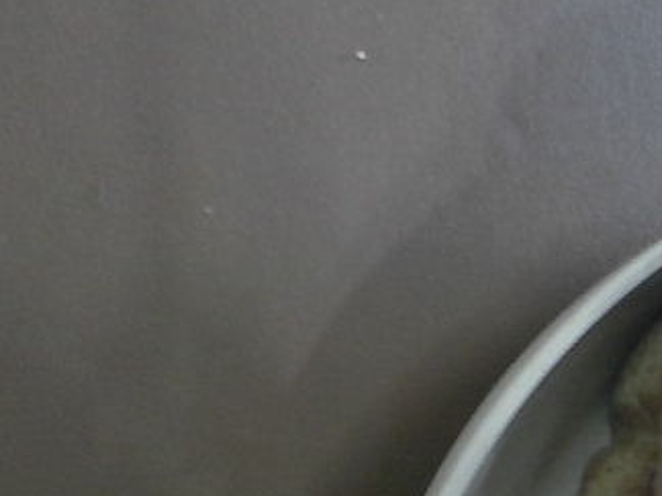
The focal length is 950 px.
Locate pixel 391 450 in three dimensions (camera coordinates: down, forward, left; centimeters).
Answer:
(3.5, 16.5, -1.1)

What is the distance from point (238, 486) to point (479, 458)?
4.0 cm

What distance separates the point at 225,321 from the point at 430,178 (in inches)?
1.68

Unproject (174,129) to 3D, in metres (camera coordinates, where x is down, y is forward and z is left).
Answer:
(-0.018, 0.148, 0.024)

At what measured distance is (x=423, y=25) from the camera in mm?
160

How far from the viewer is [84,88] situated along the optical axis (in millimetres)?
143

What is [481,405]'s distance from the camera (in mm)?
167

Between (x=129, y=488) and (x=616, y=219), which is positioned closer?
(x=129, y=488)

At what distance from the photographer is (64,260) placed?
144 millimetres

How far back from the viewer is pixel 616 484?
14.4 cm

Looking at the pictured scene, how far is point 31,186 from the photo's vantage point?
142 millimetres

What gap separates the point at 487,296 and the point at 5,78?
88 mm

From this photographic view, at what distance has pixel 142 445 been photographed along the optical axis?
15.1cm

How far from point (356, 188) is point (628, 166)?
0.178ft

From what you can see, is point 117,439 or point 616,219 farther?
point 616,219

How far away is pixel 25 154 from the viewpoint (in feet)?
0.463

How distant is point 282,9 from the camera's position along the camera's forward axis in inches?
5.98

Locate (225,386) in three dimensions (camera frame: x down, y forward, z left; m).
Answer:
(0.023, 0.155, 0.017)

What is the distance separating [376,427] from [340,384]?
0.034 ft

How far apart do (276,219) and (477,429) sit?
4.9cm
